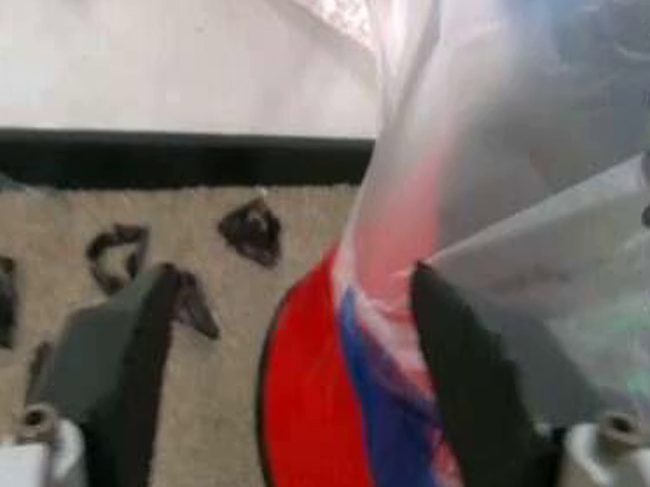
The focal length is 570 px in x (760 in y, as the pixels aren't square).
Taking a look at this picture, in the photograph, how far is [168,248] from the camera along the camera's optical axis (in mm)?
510

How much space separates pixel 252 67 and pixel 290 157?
4.16 inches

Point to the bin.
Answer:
[313, 444]

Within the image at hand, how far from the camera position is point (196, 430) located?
0.440 metres

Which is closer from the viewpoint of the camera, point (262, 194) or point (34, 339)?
point (34, 339)

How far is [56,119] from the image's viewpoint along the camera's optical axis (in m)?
0.450

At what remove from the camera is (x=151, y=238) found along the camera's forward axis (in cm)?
50.8

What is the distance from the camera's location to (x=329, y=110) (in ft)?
1.905

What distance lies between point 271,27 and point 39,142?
0.680 ft

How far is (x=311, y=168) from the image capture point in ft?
2.019

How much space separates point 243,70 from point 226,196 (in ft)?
0.351

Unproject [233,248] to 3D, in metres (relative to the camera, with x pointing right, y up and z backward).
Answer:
(-0.090, -0.004, -0.544)

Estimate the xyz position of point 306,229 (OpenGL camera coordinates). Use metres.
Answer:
(-0.021, 0.010, -0.600)

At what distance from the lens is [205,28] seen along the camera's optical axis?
1.498 feet

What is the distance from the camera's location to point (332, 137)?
0.605 meters

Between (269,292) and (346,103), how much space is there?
0.533 feet

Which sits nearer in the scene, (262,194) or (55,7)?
(55,7)
